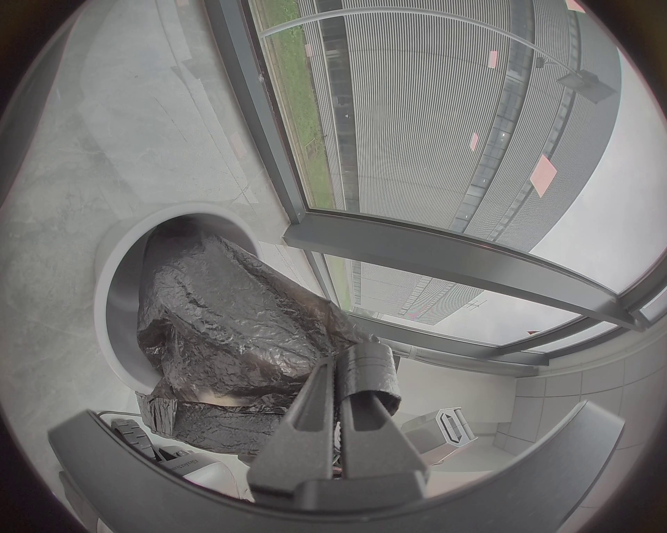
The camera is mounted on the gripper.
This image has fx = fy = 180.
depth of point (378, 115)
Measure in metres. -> 0.346 m
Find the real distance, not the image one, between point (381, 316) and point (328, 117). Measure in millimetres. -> 1541 mm
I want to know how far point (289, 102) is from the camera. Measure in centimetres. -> 36.7 cm
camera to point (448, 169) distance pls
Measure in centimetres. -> 39.7 cm
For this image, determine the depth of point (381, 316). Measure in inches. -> 62.7 in
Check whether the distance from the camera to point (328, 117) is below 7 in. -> no
